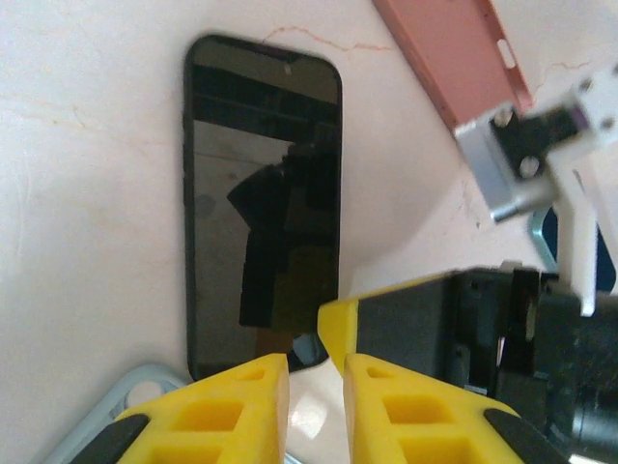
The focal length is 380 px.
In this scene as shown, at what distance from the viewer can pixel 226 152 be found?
0.167 metres

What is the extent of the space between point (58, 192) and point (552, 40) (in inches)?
13.88

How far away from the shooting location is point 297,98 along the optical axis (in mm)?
182

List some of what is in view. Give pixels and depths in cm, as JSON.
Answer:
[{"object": "salmon-pink case", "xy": [449, 58], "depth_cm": 23.4}]

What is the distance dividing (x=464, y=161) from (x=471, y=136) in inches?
4.91

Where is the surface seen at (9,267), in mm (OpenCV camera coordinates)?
(-105, 13, 131)

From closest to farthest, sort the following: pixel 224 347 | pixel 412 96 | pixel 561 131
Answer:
pixel 561 131 → pixel 224 347 → pixel 412 96

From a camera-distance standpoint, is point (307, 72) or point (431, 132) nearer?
point (307, 72)

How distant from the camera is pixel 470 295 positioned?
137 millimetres

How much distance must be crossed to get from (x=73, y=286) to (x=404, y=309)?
124 millimetres

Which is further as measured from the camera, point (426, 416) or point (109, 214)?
point (109, 214)

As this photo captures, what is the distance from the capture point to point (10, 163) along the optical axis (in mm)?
129

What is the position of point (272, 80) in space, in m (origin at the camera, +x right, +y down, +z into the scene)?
(-0.017, -0.069, 0.174)

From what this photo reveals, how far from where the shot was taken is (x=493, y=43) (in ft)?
0.832

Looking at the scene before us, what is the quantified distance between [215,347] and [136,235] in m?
0.060

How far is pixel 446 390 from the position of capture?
0.071m

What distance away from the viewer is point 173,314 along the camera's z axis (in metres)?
0.161

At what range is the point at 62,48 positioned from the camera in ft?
0.442
